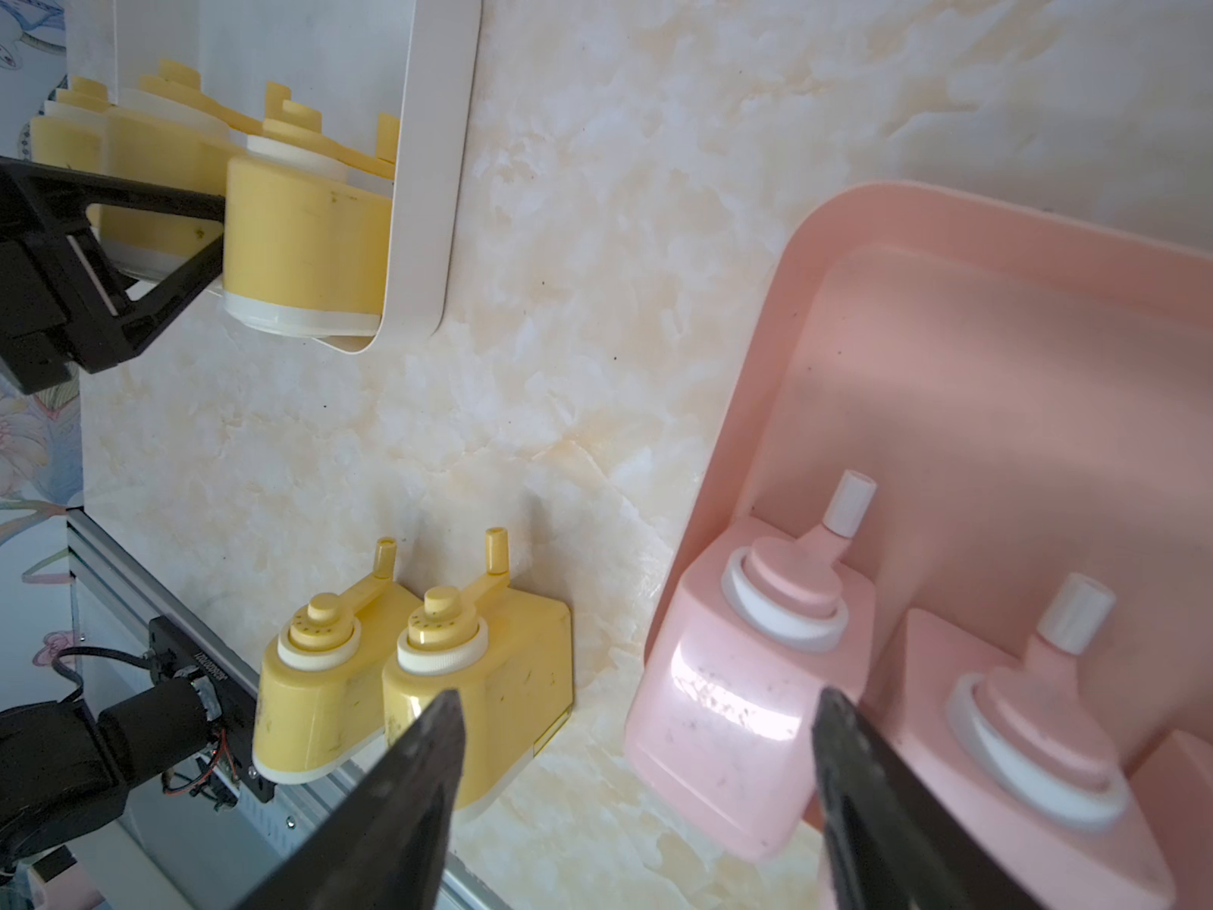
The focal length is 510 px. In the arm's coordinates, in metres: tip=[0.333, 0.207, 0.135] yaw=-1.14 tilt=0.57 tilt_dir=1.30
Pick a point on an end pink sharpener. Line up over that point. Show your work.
End pink sharpener: pixel (747, 670)
Spot straight below the gripper: (715, 625)
Error right in the picture ≈ 0.009 m
Error up in the picture ≈ -0.010 m
Picture right, in the arm's axes = (cos(yaw), sin(yaw)) = (cos(-1.14), sin(-1.14)) = (0.418, -0.909)
Picture up, in the arm's axes = (-sin(yaw), cos(yaw)) = (0.909, 0.418)
Move = error right × picture right + error up × picture up = 0.009 × (0.418, -0.909) + (-0.010) × (0.909, 0.418) = (-0.005, -0.012) m
Target = tip + move = (0.333, 0.207) + (-0.005, -0.012) = (0.328, 0.195) m
Length of the move = √((-0.005)² + (-0.012)²) = 0.013 m
Lined up before moving (within 0.02 m)? 0.013 < 0.02, so yes
